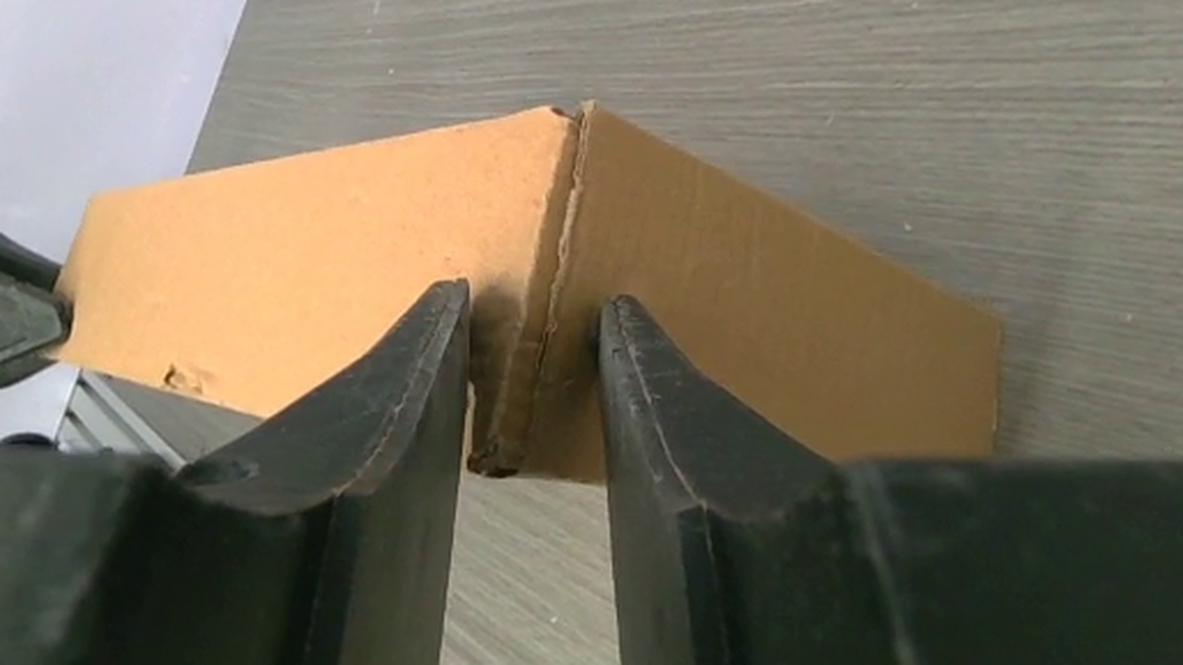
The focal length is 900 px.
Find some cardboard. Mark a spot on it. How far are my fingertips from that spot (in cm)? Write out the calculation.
Where the fingertips would meet: pixel (532, 310), depth: about 14.9 cm
Cardboard: pixel (235, 284), depth: about 21.5 cm
Ahead = object depth - fingertip depth = 21.5 - 14.9 = 6.6 cm
Right of the fingertips: about -7.2 cm
Down from the fingertips: about 0.2 cm
Straight-line distance = sqrt(ahead^2 + right^2 + down^2) = sqrt(6.6^2 + (-7.2)^2 + 0.2^2) = 9.8 cm
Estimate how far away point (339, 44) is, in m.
0.633
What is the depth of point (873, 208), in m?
0.303
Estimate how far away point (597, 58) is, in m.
0.429
